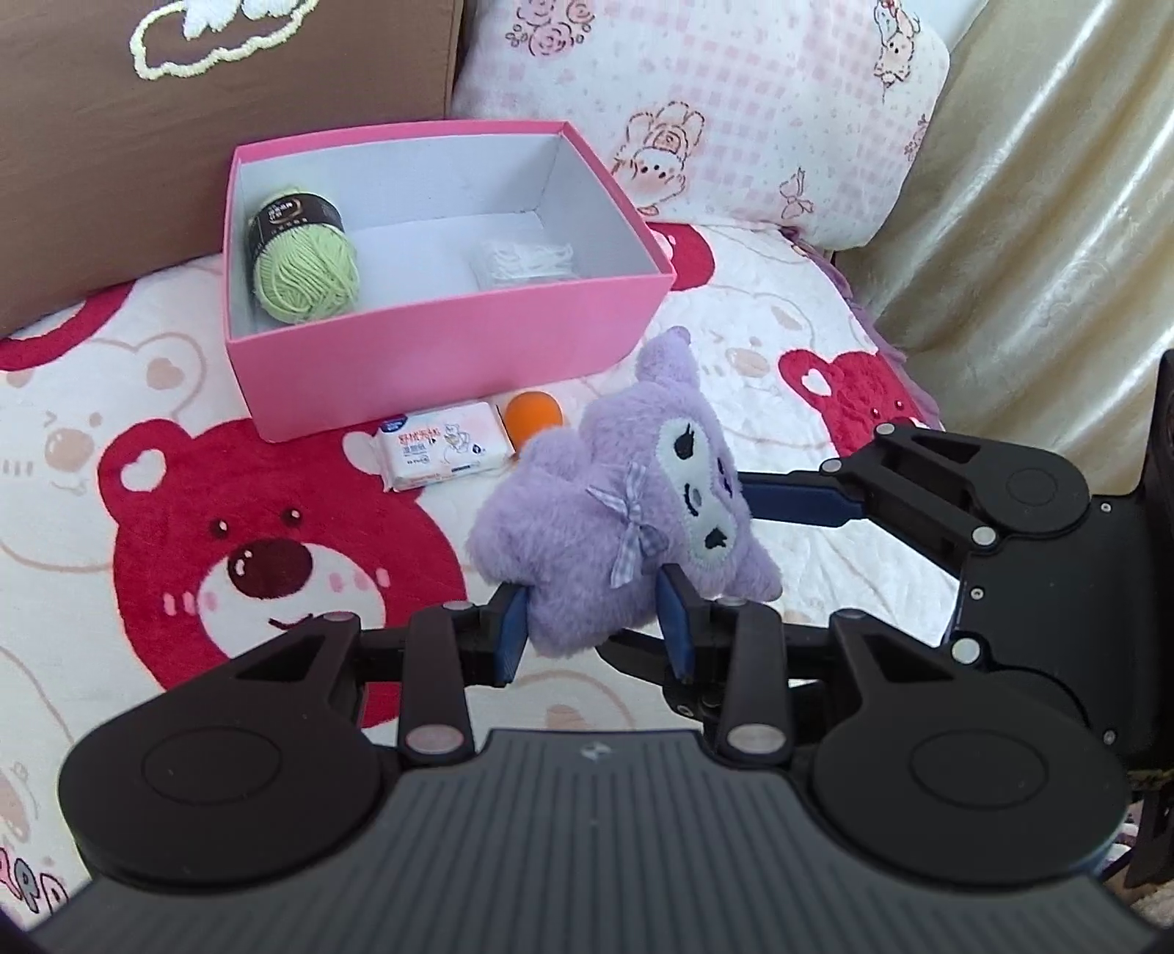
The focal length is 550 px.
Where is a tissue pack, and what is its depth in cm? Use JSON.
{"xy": [440, 448], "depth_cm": 34.2}
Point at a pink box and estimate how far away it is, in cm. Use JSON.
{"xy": [440, 345], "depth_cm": 31.2}
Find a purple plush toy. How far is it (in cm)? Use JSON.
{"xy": [624, 514], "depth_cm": 14.9}
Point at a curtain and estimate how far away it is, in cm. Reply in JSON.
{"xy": [1027, 220], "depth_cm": 59.7}
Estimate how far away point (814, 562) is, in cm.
39.6
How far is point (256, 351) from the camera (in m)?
0.242
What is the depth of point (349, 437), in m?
0.343
